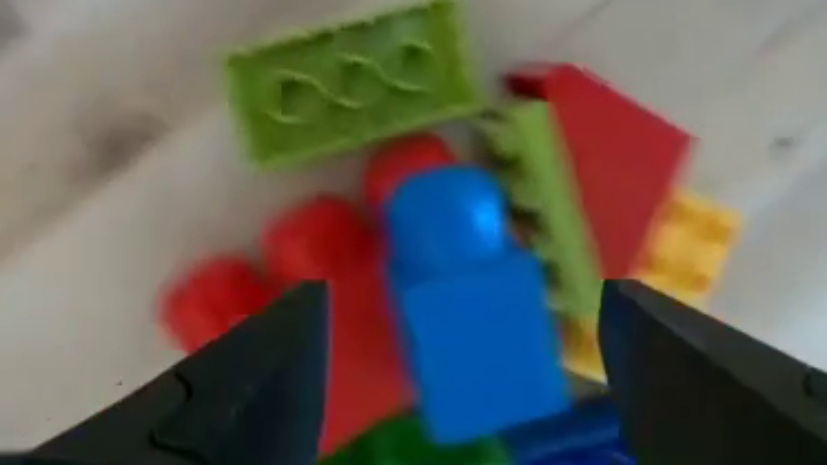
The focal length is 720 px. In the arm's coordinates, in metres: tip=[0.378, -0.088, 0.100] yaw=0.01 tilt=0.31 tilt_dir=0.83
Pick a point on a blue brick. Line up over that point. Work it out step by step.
Blue brick: at (468, 304)
Going straight down, the gripper lands at: (402, 242)
Offset right in the picture ~ 0.013 m
Offset up in the picture ~ -0.013 m
Picture right, in the arm's axes = (cos(yaw), sin(yaw)) = (cos(0.01), sin(0.01)) = (1.000, 0.010)
Picture up, in the arm's axes = (-sin(yaw), cos(yaw)) = (-0.010, 1.000)
Move = offset right * picture right + offset up * picture up = 0.013 * (1.000, 0.010) + (-0.013) * (-0.010, 1.000) = (0.013, -0.013) m
Goal = tip + move = (0.378, -0.088) + (0.013, -0.013) = (0.391, -0.101) m
Length of the move = sqrt(0.013**2 + (-0.013)**2) = 0.018 m
Lined up to begin with (within 0.02 m)? 0.018 < 0.02, so yes
